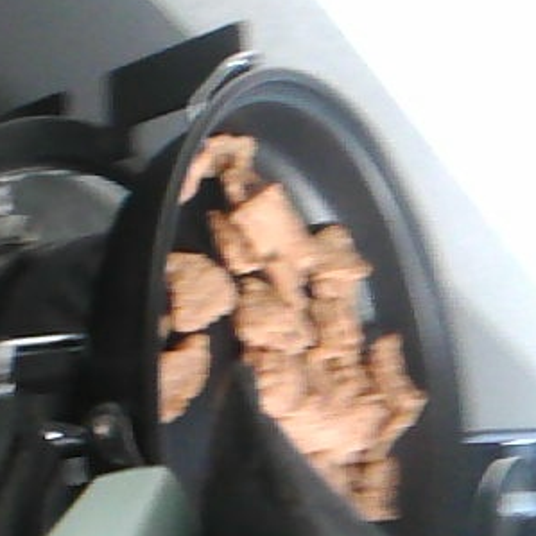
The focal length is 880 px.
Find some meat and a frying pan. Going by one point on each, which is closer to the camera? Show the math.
Meat: at (199, 287), depth ≈ 21.5 cm
Frying pan: at (319, 149), depth ≈ 25.4 cm
Compare the depths: 21.5 < 25.4
Answer: meat
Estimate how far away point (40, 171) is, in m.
0.258
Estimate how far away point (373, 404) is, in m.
0.267
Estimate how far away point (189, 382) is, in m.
0.211
